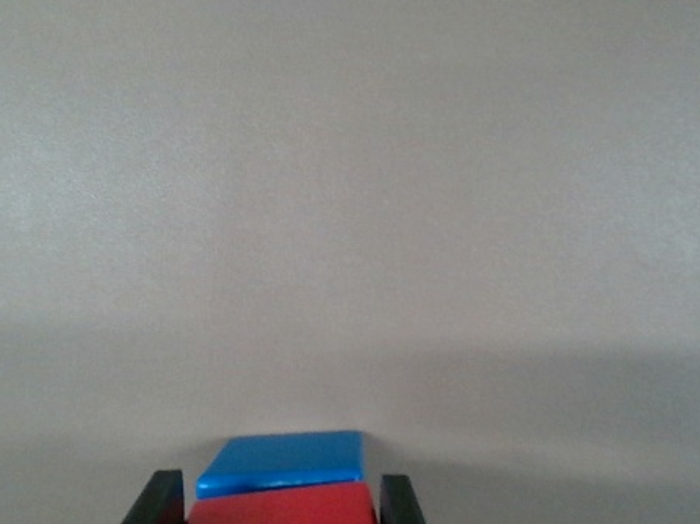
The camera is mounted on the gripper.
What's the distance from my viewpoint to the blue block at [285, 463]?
About 186 millimetres from the camera.
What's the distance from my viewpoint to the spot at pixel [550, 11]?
About 225 millimetres from the camera.
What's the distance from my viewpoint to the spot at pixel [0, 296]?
About 226 millimetres from the camera.
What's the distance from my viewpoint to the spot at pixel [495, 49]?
About 225 millimetres from the camera.
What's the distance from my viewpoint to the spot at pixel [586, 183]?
About 223 millimetres from the camera.
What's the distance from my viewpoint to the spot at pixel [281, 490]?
About 176 millimetres from the camera.
